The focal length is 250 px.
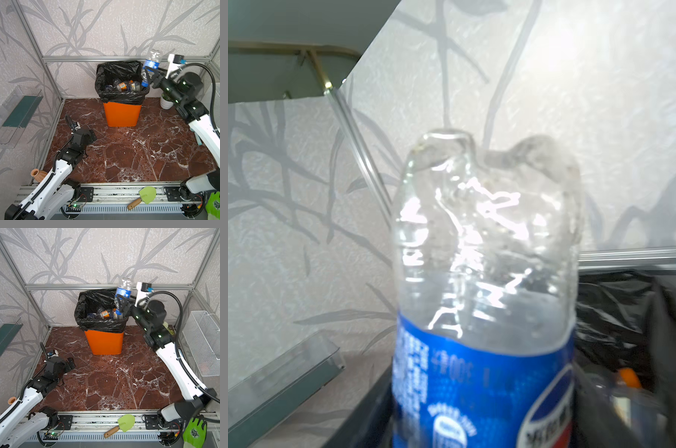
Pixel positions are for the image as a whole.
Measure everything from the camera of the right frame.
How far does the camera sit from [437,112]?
56.0 centimetres

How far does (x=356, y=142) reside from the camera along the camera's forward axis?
784 mm

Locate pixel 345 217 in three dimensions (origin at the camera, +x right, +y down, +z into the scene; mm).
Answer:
(-299, -16, 761)

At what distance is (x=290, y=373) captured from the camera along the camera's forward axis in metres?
0.613

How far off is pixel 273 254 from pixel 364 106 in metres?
0.419

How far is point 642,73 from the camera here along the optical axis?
0.991 ft

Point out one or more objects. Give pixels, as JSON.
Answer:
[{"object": "clear plastic bottle", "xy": [482, 247]}]

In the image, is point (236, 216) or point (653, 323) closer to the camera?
point (653, 323)

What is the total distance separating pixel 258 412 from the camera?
55.4 cm

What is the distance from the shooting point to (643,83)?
12.01 inches

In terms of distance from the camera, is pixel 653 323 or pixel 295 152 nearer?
pixel 653 323

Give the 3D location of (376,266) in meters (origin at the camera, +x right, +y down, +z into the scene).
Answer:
(-0.226, 0.122, 0.797)

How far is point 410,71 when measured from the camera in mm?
565

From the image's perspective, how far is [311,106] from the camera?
74.0 centimetres

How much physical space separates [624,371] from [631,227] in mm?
205

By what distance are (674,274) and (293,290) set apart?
79.1 cm

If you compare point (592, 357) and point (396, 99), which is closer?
point (592, 357)

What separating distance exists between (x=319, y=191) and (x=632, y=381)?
782mm
